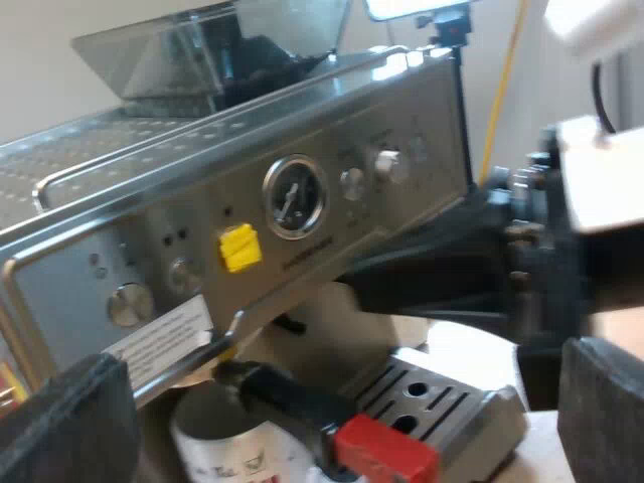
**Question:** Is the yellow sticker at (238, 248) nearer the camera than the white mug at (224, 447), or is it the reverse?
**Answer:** Closer: the yellow sticker

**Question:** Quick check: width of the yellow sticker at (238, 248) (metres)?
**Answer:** My estimate is 0.022 m.

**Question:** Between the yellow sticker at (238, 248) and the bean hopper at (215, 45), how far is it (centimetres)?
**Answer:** 12.6 cm or so.

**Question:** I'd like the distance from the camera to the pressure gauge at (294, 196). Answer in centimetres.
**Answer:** Maybe 32.4 cm.

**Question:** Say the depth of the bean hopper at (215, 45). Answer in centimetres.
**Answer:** About 34.6 cm from the camera.

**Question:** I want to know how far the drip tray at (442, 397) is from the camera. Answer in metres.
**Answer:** Maybe 0.500 m.

